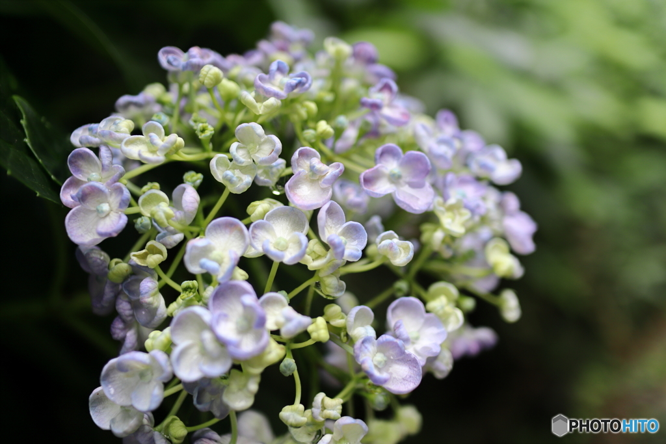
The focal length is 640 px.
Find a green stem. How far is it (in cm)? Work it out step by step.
Location: (363, 267)
Endpoints: (339, 273), (387, 258)
Span in the image = sqrt((387 - 339)**2 + (273 - 258)**2) = 50 px
Real span ~ 1.5 cm
Depth = focal length * real span / span in the image = 640 * 1.5 / 50 = 19.2 cm
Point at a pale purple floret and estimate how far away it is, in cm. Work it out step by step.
Location: (239, 320)
Endpoints: (226, 282), (252, 357)
Span in the image = sqrt((252 - 226)**2 + (357 - 282)**2) = 79 px
Real span ~ 2.0 cm
Depth = focal length * real span / span in the image = 640 * 2.0 / 79 = 16.2 cm
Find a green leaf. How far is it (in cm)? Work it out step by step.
Location: (45, 142)
Endpoints: (18, 95), (66, 177)
Span in the image = sqrt((66 - 18)**2 + (177 - 95)**2) = 95 px
Real span ~ 3.1 cm
Depth = focal length * real span / span in the image = 640 * 3.1 / 95 = 20.9 cm
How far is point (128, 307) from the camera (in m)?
0.183
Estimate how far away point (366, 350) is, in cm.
17.4
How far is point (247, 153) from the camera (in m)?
0.183
